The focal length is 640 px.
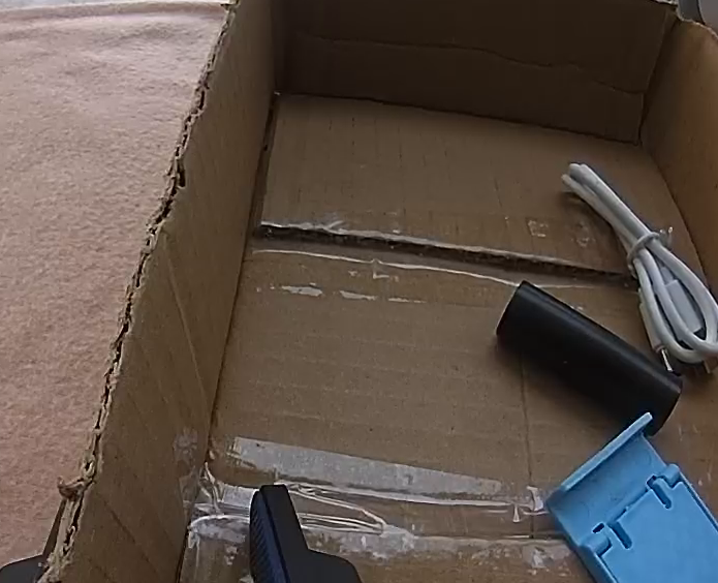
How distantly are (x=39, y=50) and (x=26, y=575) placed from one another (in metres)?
0.258

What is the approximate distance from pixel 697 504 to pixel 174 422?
125mm

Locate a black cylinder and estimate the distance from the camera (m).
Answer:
(585, 355), 0.154 m

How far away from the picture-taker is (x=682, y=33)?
0.208 meters

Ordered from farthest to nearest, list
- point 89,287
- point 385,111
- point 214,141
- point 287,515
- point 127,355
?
1. point 385,111
2. point 89,287
3. point 214,141
4. point 287,515
5. point 127,355

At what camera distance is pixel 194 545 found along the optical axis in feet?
0.391

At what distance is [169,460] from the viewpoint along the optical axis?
0.105m

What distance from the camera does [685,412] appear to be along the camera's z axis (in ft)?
0.535

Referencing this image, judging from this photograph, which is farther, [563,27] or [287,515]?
[563,27]

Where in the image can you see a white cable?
(657, 267)

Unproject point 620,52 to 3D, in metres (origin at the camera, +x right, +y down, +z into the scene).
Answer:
(0.106, -0.091, 0.221)

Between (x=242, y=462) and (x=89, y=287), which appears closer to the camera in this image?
(x=242, y=462)

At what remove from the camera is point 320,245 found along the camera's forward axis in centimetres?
18.2

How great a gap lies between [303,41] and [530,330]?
132mm

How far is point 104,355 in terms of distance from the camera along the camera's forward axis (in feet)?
0.501

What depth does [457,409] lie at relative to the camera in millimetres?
153

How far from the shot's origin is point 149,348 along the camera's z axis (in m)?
0.093

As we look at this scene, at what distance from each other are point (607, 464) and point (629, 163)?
139mm

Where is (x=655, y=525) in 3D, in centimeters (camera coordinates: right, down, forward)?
(7.2, 5.0, 13.0)
